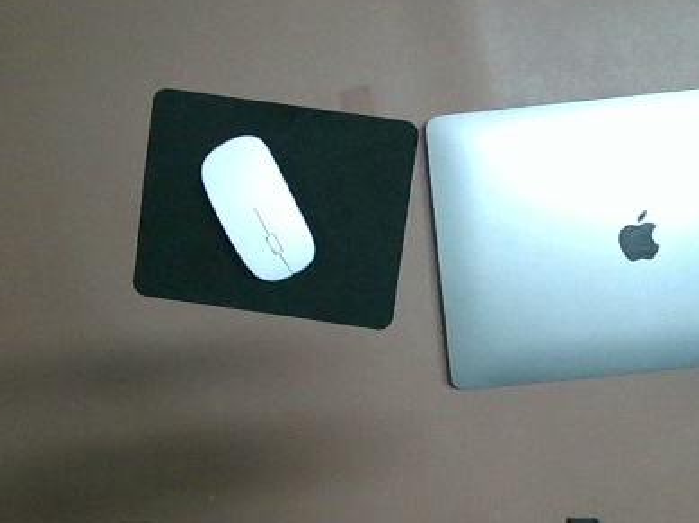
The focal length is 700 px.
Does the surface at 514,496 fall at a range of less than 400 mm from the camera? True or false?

False

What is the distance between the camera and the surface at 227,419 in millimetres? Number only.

564

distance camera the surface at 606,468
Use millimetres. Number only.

534

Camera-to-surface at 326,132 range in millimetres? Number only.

538

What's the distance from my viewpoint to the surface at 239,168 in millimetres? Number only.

528

